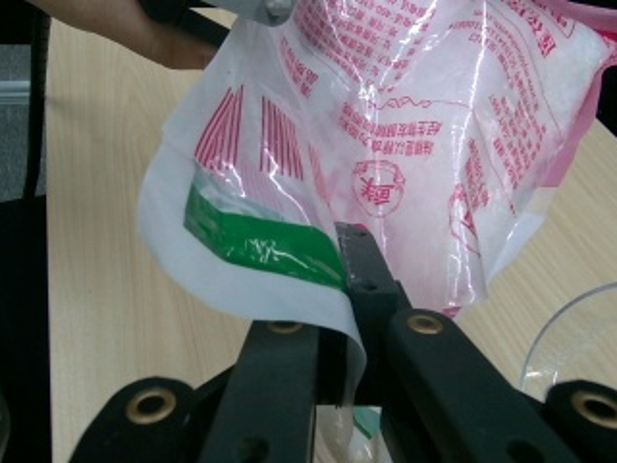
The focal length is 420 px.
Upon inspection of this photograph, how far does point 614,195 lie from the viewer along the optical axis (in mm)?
435

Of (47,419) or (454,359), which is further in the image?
(47,419)

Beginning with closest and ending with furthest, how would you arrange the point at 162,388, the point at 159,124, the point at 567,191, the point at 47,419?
the point at 162,388, the point at 47,419, the point at 159,124, the point at 567,191

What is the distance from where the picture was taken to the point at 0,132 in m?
1.10

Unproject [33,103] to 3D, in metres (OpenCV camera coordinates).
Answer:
(-0.222, -0.104, 0.329)

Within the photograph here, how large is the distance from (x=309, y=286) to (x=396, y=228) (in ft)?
0.23

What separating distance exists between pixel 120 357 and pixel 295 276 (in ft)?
0.66

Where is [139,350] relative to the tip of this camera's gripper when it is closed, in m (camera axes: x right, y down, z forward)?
(-0.104, 0.064, 0.130)

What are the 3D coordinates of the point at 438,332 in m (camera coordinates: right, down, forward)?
(0.022, 0.018, 0.073)

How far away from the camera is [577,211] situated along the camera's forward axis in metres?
0.41

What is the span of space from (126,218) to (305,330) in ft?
0.84

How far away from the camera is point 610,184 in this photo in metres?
0.45

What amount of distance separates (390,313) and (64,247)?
0.26m

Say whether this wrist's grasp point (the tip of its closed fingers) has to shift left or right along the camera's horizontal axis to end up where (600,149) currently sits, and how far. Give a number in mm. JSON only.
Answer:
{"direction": "right", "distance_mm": 325}

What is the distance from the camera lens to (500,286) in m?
0.33

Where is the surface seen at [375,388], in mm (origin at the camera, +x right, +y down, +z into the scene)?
(13, 30, 81)

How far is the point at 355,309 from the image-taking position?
0.270ft

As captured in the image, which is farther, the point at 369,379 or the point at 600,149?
the point at 600,149

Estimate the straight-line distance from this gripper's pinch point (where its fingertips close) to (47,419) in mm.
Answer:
276

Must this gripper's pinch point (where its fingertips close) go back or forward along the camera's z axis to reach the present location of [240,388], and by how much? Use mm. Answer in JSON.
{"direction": "back", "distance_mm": 54}

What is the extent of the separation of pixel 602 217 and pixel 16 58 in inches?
61.55

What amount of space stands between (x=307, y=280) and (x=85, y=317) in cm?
21.7

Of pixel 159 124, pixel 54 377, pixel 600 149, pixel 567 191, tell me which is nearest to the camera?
pixel 54 377

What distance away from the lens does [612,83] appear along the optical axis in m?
1.52

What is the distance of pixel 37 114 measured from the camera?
1.109 feet

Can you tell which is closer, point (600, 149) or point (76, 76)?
point (76, 76)

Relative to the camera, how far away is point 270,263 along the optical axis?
81mm
